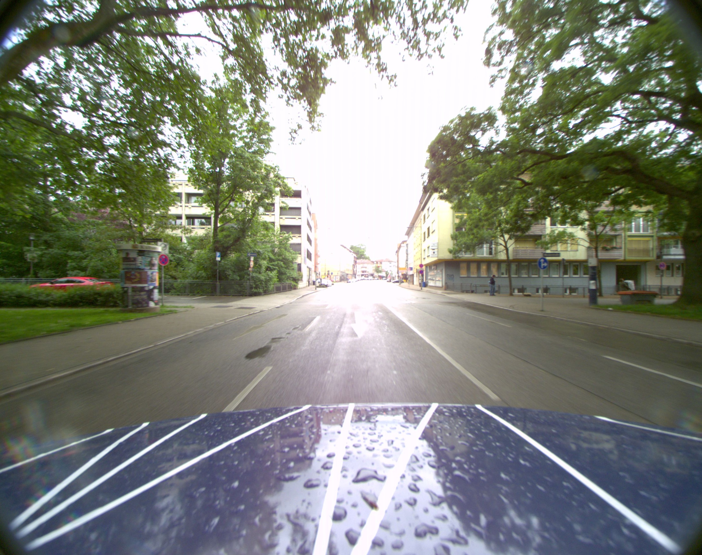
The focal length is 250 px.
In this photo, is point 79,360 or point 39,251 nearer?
point 79,360

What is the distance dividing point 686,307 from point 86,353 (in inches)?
777

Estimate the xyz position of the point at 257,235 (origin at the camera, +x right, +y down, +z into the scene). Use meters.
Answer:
(-9.46, -4.46, 24.51)

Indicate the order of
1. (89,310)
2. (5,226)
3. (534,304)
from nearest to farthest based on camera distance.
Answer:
(89,310) < (534,304) < (5,226)

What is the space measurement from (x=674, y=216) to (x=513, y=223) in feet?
24.6

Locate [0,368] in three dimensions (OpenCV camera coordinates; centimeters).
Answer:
(-654, 163, 458)

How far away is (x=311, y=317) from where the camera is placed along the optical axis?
10952mm

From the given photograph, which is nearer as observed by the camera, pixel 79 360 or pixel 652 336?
pixel 79 360

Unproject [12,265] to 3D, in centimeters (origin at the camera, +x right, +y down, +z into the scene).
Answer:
(-2825, -123, 2051)

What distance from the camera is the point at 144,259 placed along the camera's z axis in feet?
32.6

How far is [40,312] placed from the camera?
34.2 feet

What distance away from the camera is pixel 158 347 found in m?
6.15

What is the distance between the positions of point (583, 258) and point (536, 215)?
1915 centimetres

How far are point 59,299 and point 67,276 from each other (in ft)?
45.2

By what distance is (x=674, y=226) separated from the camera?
1141cm

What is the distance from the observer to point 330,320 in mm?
10024

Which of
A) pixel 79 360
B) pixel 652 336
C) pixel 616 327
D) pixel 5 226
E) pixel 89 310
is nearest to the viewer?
pixel 79 360

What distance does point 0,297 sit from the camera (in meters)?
11.8

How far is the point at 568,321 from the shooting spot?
31.4 feet

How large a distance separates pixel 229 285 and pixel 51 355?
631 inches

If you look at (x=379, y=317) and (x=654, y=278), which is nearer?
(x=379, y=317)

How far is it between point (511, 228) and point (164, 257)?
2287cm

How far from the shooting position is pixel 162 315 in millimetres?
10469
